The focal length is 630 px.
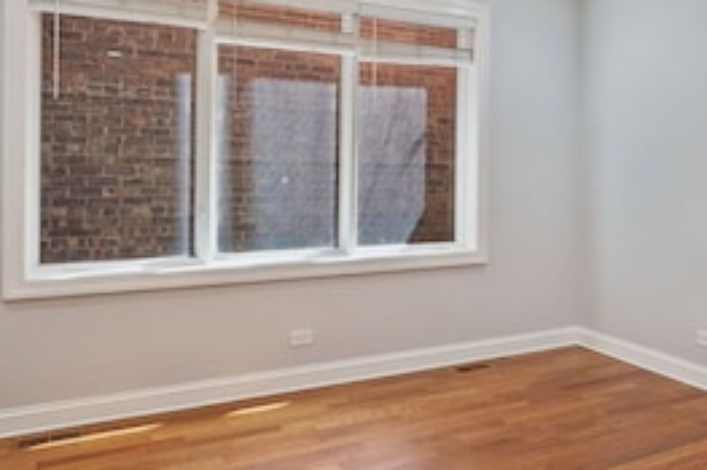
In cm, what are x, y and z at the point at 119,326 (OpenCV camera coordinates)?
(-111, 42, 345)

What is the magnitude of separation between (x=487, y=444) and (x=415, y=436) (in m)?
0.34

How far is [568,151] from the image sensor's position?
434 cm

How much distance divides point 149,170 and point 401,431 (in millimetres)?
1881

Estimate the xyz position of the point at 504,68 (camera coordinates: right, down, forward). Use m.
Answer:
(1.05, -1.15, 4.10)

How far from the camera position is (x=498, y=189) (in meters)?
4.18

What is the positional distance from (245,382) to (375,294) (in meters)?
0.87

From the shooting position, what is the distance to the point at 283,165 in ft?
12.6

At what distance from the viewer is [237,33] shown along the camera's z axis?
11.7ft

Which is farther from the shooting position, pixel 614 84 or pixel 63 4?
pixel 614 84

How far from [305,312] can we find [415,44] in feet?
5.90

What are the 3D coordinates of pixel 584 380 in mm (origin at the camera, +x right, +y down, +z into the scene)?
(1410, 845, 3726)

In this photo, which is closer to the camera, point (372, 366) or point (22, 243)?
point (22, 243)

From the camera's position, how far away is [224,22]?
3516mm

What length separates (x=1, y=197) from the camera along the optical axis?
3214 mm

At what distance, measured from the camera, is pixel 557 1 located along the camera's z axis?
4193mm

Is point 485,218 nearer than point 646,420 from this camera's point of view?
No

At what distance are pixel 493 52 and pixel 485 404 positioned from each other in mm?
2235

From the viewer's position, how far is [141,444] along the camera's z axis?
3.18m

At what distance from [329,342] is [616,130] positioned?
2317mm

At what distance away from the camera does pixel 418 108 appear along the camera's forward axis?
4100 mm
